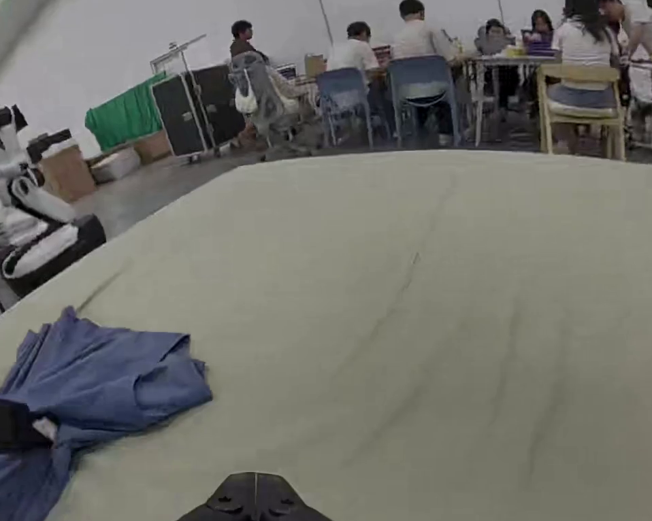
Could you check which is nearer to the camera, the surface at (x=179, y=35) or the surface at (x=452, y=248)?
1: the surface at (x=452, y=248)
2: the surface at (x=179, y=35)

1: the surface at (x=452, y=248)

how far away is the surface at (x=123, y=411) from the surface at (x=452, y=248)
1: 8.9 in
2: 4.3 in
3: 37.5 in
4: 18.3 in

4: 18.3 in

Find the real distance, not the image one, between the surface at (x=282, y=430) and the surface at (x=412, y=18).
1: 124.2 in
2: 64.3 in

1: 124.2 in

Estimate how far from the lens the surface at (x=321, y=260) is.
1: 10.6 in
2: 22.5 in
3: 5.0 in

2: 22.5 in

